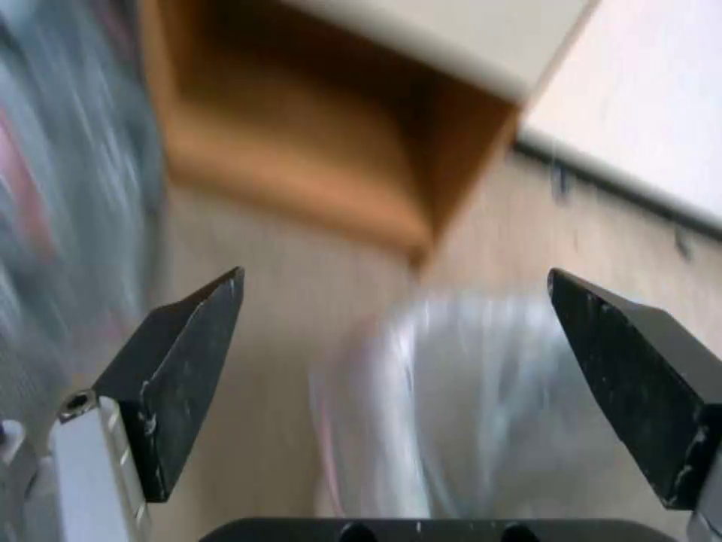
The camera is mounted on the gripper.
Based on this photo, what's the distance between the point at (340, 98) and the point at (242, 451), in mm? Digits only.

401

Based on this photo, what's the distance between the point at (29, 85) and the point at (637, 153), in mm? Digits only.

1129

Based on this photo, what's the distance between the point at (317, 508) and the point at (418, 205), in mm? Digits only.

327

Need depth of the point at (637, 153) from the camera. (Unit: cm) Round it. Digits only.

90

